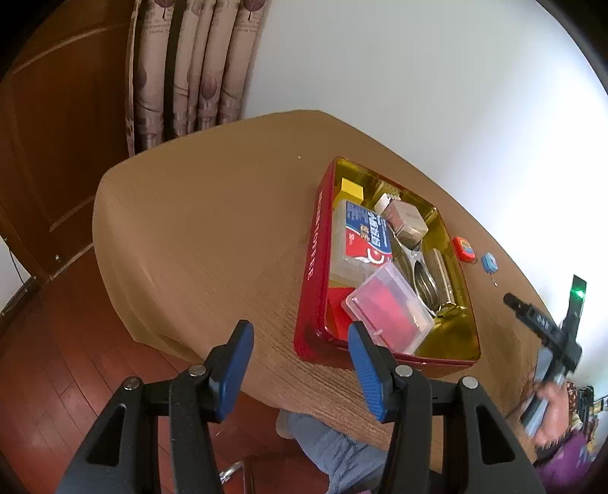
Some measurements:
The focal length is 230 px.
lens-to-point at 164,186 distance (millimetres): 244
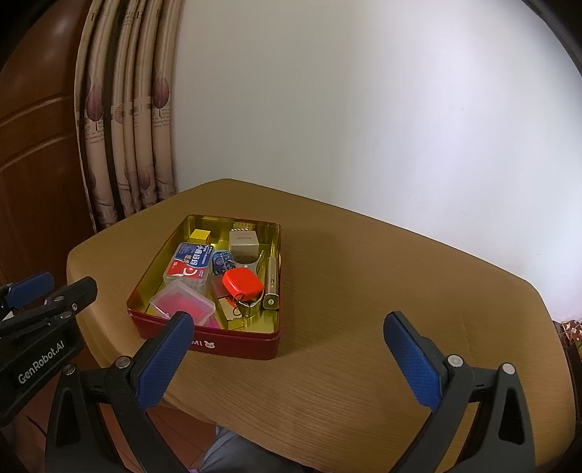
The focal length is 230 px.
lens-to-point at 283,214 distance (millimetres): 610
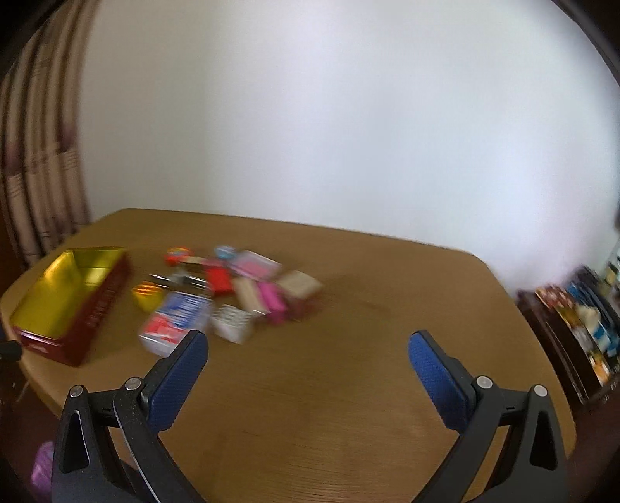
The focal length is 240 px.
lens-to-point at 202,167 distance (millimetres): 548
